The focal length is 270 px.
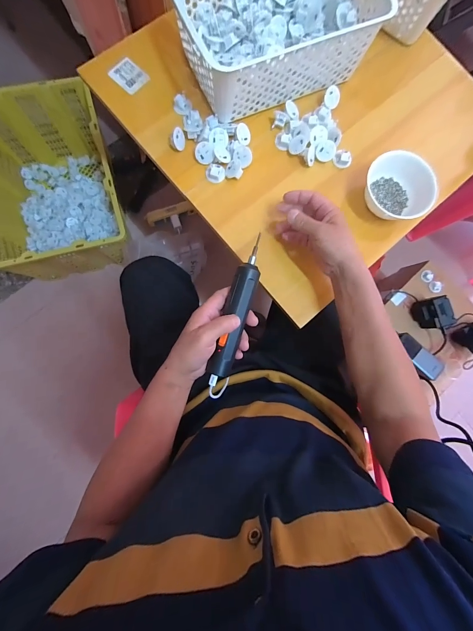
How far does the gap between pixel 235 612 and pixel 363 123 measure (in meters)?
0.712

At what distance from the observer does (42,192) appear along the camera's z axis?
3.038ft

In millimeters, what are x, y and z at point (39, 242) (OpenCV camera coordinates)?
(-599, -222, 836)

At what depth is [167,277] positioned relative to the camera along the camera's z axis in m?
0.571

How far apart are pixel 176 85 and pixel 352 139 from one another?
34.1 centimetres

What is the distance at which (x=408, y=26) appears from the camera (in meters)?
0.499

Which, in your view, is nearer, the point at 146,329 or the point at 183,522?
the point at 183,522

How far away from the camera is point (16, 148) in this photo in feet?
2.873

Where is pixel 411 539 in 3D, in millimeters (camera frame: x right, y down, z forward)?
(133, 170, 209)

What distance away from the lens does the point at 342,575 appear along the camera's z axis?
0.635 ft

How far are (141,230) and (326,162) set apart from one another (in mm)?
682

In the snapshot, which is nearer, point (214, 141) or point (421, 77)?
point (214, 141)

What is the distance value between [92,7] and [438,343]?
1.125 m

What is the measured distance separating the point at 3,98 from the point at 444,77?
1079mm

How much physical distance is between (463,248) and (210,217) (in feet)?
3.760

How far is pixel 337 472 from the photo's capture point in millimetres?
299

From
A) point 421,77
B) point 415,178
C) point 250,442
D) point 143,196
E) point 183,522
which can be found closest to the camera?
point 183,522

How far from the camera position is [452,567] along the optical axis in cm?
19.1

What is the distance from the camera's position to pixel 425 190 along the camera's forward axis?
452mm

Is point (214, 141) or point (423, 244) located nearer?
point (214, 141)

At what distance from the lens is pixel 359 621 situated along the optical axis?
0.170 metres

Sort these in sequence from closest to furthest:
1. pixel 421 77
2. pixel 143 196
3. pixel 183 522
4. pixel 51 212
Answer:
pixel 183 522 < pixel 421 77 < pixel 51 212 < pixel 143 196

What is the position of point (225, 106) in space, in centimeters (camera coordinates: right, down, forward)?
(-1.8, -33.8, 44.3)
